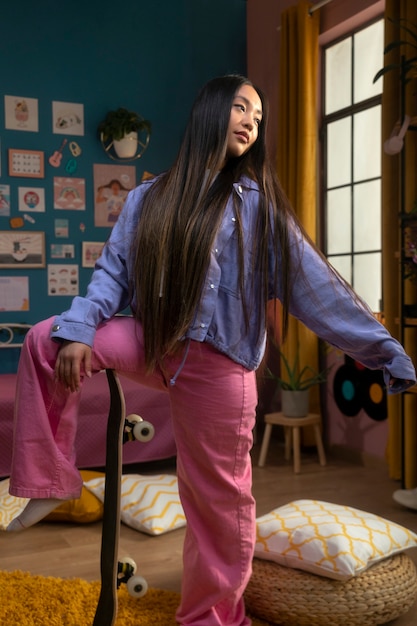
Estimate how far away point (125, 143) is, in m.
4.477
